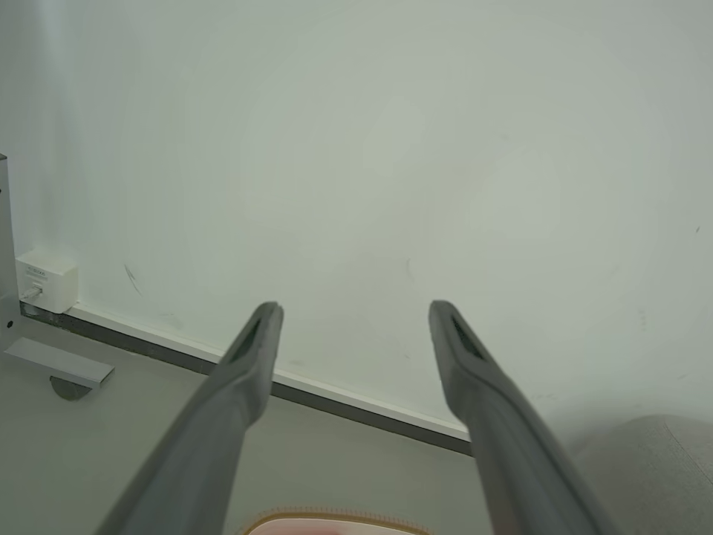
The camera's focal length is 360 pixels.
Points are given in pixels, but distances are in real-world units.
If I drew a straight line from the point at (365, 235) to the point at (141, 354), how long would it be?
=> Roughly 0.524 metres in a straight line.
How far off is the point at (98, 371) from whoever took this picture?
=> Roughly 0.567 metres from the viewpoint.
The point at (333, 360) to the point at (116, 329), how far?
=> Roughly 0.435 metres.
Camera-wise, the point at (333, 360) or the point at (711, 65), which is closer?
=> Should be the point at (711, 65).
